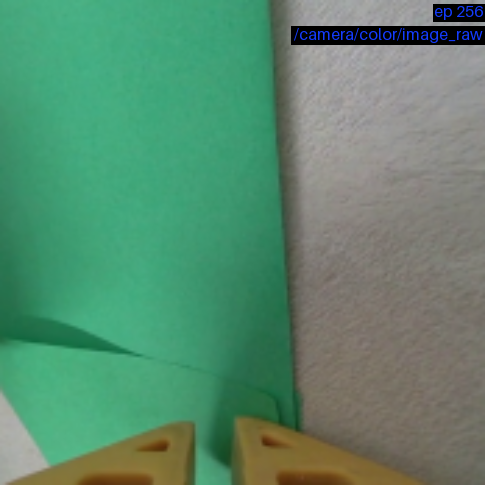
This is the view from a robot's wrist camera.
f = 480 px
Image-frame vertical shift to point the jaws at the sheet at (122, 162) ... up
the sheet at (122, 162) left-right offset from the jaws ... left 0.8 inches
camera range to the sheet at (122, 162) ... 3.8 inches
